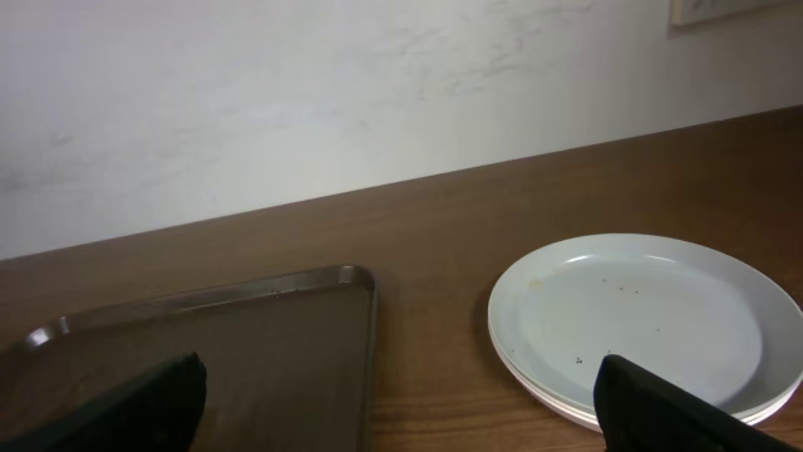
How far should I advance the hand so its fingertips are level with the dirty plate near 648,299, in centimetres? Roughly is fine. 19
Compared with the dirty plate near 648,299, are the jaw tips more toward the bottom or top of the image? bottom
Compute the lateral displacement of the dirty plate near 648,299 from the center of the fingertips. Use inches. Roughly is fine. right by 7
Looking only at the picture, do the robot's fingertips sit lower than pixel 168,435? no
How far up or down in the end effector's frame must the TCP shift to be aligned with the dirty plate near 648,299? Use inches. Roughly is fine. down by 4
